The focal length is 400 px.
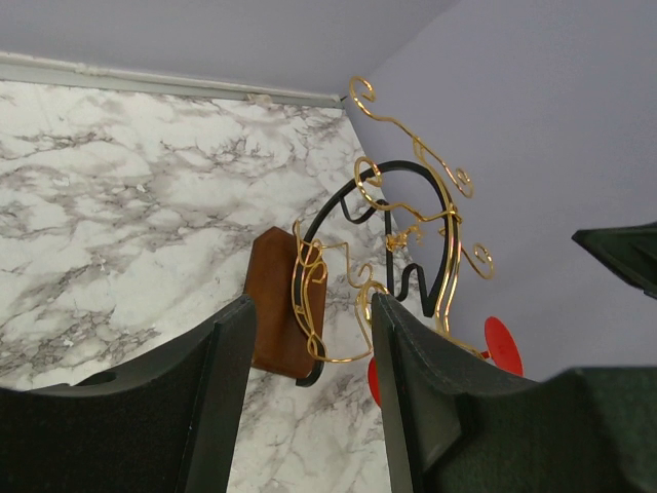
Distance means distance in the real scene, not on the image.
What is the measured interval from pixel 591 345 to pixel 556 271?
142 mm

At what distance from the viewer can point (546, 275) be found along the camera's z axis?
0.73 meters

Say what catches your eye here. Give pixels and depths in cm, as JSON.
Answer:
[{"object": "rack", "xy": [400, 236], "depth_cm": 46.2}]

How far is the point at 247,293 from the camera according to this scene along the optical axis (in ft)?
1.81

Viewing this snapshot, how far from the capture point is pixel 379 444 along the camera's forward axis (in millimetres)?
623

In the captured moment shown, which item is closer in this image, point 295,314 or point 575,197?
point 295,314

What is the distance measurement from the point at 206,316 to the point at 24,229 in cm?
21.4

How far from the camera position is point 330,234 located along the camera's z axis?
0.72 metres

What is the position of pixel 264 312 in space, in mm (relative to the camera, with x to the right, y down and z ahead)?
(-93, 83, 551)

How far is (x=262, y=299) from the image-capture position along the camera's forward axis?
0.56 meters

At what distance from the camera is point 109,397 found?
55 millimetres

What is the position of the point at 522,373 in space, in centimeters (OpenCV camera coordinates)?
(20.7, 13.3, 43.6)

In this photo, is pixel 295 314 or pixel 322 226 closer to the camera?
pixel 295 314

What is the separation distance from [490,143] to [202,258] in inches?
21.97

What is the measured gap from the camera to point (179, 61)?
598 millimetres

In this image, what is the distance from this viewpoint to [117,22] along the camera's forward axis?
48.9 centimetres

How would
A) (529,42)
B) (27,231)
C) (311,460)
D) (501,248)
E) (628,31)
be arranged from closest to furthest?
(27,231) → (311,460) → (628,31) → (529,42) → (501,248)

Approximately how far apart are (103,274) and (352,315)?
15.13 inches
